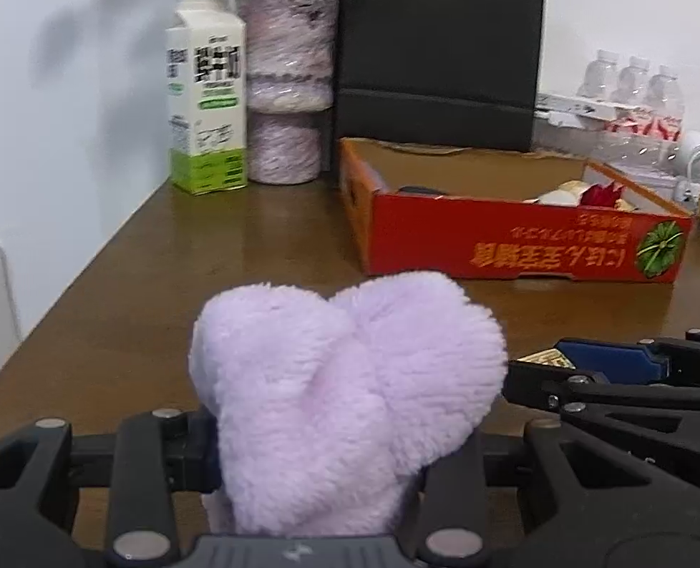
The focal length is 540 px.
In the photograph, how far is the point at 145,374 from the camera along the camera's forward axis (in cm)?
28.9

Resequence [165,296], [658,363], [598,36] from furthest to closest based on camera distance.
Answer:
[598,36] → [165,296] → [658,363]

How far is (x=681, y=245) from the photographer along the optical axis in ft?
1.479

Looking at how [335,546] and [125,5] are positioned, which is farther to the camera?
[125,5]

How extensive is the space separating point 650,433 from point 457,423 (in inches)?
3.04

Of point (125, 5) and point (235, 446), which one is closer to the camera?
point (235, 446)

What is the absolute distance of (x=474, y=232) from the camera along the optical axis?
0.418m

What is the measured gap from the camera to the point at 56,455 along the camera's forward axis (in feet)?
0.258

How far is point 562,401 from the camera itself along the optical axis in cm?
17.9

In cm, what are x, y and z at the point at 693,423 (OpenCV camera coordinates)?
(9.7, 4.0, 12.4)

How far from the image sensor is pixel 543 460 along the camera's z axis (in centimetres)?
8.6

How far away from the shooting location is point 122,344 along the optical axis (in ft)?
1.025

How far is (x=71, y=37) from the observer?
652 millimetres

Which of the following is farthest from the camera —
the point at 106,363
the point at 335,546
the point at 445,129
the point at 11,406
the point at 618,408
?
the point at 445,129

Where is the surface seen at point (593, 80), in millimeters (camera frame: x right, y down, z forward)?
(377, -301, 711)

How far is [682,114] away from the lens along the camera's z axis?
69.8 cm

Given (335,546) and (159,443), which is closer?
(335,546)

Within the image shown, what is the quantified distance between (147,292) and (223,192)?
25.9 cm

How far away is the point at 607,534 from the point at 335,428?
0.142 ft

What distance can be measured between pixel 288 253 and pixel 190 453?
0.374m

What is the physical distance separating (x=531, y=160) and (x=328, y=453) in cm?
62.4

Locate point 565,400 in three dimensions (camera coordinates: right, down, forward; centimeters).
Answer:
(7.7, 4.2, 17.6)

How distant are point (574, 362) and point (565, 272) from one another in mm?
247
